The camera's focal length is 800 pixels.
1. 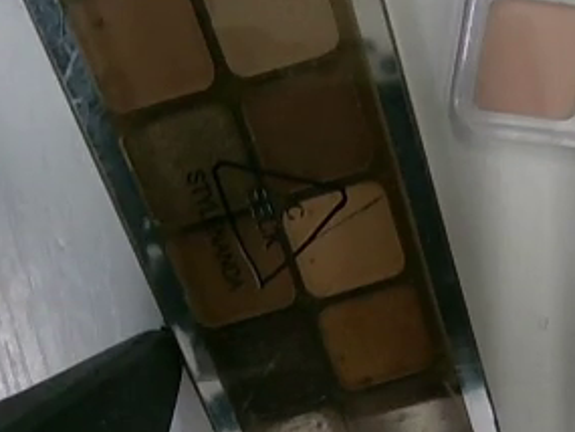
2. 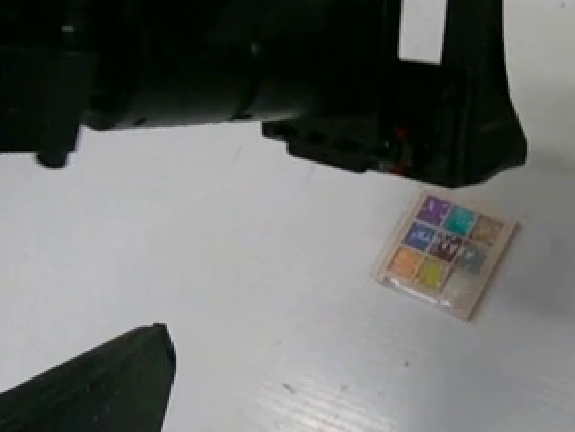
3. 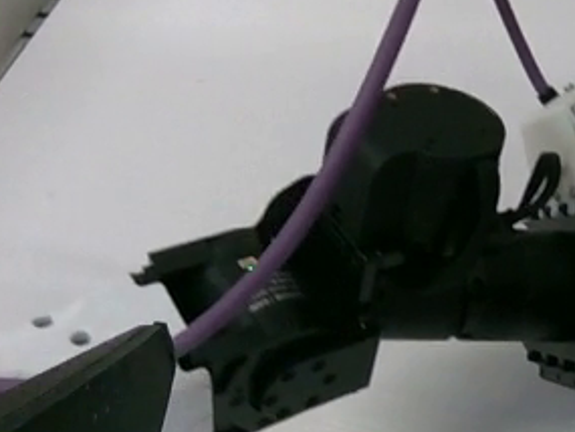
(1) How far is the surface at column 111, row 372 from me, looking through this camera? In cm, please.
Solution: 12.9 centimetres
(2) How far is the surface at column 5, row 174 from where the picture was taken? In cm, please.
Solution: 76.5 centimetres
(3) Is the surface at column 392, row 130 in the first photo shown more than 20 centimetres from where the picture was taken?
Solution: nope
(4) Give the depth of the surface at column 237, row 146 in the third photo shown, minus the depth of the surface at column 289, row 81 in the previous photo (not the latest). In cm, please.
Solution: 36.2 centimetres
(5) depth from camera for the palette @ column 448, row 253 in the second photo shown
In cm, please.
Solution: 48.1 centimetres
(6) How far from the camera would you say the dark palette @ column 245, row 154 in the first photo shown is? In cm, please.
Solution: 13.7 centimetres
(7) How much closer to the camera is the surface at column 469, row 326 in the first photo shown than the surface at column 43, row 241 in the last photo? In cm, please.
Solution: 54.9 centimetres
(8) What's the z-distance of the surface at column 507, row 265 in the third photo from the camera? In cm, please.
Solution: 34.6 centimetres
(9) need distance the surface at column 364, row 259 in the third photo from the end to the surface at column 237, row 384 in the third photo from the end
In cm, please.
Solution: 3.5 centimetres
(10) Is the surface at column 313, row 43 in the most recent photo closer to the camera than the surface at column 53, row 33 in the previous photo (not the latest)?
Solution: nope
